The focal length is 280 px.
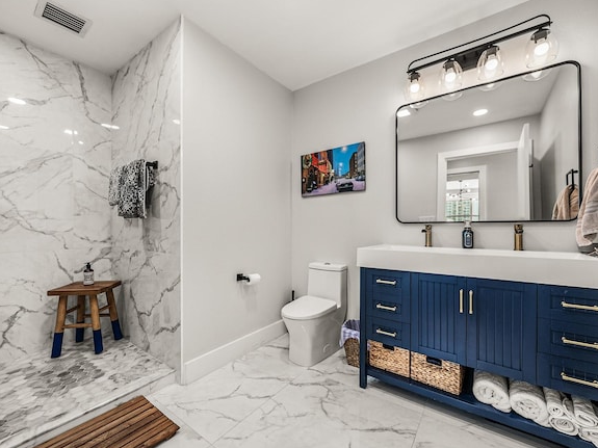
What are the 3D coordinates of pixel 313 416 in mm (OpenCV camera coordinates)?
(89, 1126, 1611)

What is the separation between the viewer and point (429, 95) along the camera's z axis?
2.13 m

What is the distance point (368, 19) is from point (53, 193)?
9.48 ft

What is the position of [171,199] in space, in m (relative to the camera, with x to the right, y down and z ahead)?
(-0.92, -0.18, 2.04)

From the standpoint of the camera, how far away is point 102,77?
9.05ft

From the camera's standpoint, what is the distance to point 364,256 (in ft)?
6.09

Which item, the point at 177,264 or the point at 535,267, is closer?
the point at 535,267

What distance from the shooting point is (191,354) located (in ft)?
6.61

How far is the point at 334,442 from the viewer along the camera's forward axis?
1416 mm

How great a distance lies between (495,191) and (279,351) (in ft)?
6.94

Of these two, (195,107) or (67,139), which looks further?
(67,139)

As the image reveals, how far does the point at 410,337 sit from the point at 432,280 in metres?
0.39

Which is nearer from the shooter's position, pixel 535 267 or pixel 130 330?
pixel 535 267

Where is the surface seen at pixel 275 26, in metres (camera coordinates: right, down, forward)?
(-0.17, -1.47, 2.09)

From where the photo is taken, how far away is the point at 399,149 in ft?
7.36

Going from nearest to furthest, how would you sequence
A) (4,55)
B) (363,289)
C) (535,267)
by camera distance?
(535,267) < (363,289) < (4,55)

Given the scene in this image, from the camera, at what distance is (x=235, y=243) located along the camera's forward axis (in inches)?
92.8

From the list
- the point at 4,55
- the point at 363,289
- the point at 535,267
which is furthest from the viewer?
the point at 4,55

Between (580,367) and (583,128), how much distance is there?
52.7 inches

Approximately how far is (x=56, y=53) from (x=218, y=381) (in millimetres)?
3018

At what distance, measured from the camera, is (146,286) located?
2297mm

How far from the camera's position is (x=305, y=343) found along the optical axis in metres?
2.16

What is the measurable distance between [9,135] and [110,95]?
35.6 inches
